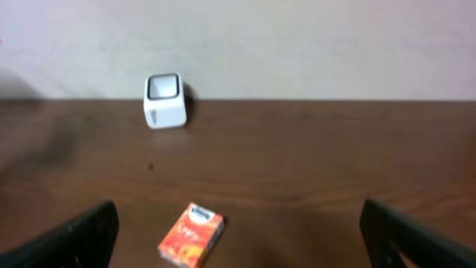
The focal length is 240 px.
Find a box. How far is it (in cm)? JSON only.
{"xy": [187, 242], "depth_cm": 28.5}
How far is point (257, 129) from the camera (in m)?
0.52
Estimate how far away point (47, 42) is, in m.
0.61
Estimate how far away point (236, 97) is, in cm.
63.3
